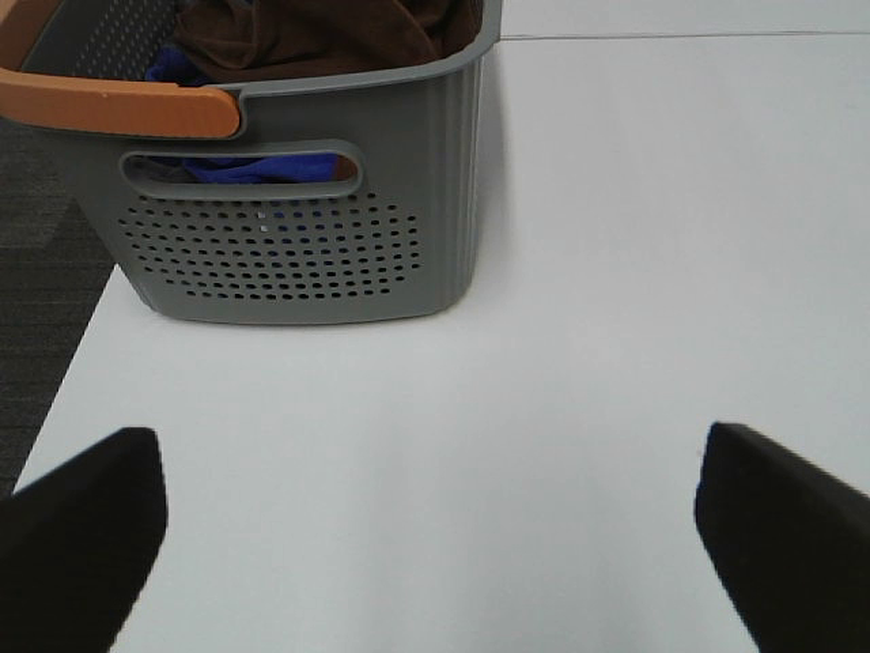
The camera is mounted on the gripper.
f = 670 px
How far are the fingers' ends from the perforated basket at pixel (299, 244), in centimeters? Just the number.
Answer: 28.2
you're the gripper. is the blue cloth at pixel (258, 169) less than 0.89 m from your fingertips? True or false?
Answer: True.
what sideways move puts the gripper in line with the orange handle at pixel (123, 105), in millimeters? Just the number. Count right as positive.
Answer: -137
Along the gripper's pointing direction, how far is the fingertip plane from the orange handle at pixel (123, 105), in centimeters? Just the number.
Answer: 21.7
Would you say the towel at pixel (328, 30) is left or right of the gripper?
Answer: left
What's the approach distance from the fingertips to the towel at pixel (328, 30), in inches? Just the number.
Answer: 16.9
